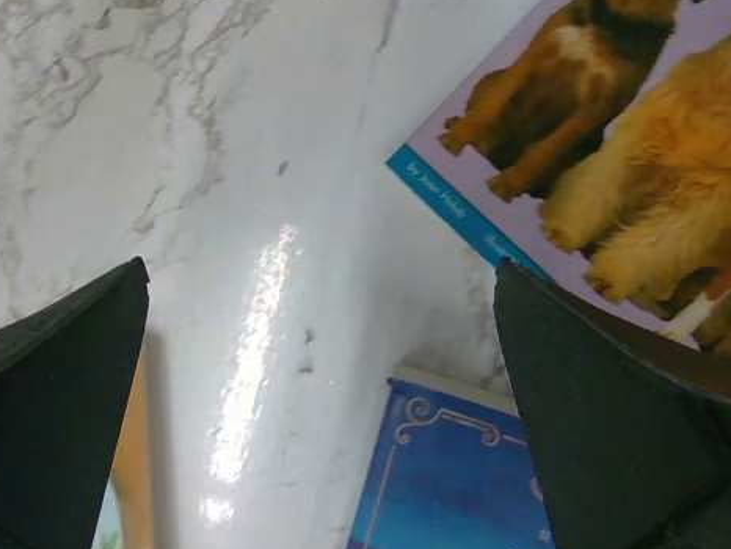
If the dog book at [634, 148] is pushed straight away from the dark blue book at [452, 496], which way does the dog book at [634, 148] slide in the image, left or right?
right
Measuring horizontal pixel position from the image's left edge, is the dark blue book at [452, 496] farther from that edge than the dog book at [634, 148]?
no
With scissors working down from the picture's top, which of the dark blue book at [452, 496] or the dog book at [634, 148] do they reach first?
the dog book
